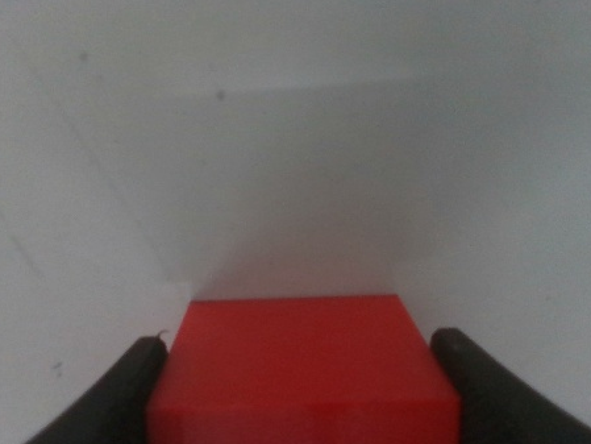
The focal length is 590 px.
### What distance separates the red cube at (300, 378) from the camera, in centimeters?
10.1

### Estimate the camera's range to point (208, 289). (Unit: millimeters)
143

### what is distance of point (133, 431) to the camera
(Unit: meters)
0.091

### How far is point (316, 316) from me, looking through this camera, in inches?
5.2

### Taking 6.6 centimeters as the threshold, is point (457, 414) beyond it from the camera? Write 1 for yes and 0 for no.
1

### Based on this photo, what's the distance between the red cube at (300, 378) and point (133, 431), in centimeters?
2.8

